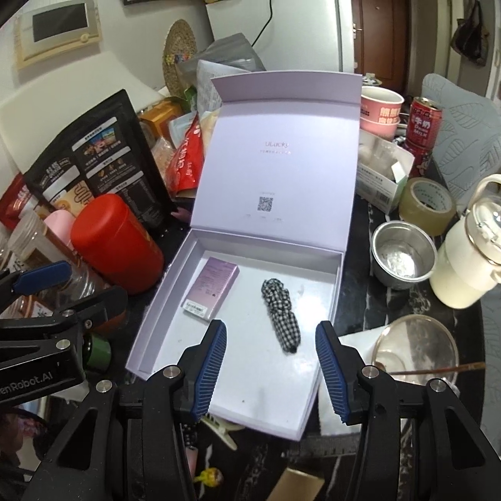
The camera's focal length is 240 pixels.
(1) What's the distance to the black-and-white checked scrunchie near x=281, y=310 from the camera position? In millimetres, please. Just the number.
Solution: 281
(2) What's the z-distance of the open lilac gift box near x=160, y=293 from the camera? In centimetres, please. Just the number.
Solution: 28.8
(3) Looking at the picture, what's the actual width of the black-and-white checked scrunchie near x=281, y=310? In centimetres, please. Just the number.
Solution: 2.9
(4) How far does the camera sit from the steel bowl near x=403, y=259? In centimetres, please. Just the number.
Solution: 31.5
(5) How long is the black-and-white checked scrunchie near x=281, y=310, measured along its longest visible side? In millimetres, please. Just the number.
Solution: 99
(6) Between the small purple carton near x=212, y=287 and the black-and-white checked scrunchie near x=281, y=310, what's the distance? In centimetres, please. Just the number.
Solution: 10.4
